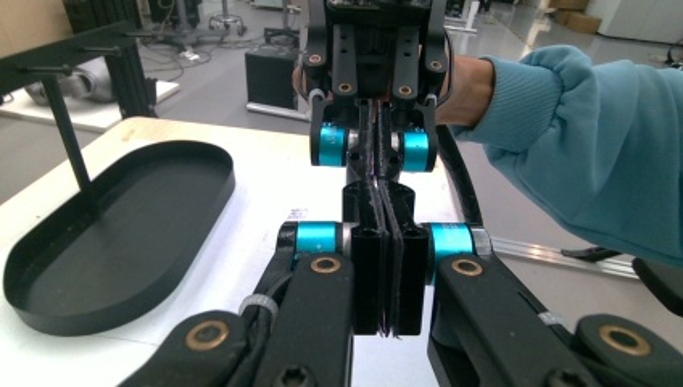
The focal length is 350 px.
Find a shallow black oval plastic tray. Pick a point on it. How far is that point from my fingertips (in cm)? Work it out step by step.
Where the fingertips would meet: pixel (371, 216), depth ≈ 11.4 cm
Shallow black oval plastic tray: pixel (100, 262), depth ≈ 36.1 cm
Ahead = object depth - fingertip depth = 36.1 - 11.4 = 24.7 cm
Right of the fingertips ≈ -26.0 cm
Down from the fingertips ≈ 6.4 cm
Total distance = √(ahead² + right² + down²) = √(24.7² + (-26.0)² + 6.4²) = 36.4 cm
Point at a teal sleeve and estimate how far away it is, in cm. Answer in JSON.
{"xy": [577, 131], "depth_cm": 24.5}
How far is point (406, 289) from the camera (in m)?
0.08
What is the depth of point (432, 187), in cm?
53.1
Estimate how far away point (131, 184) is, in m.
0.47
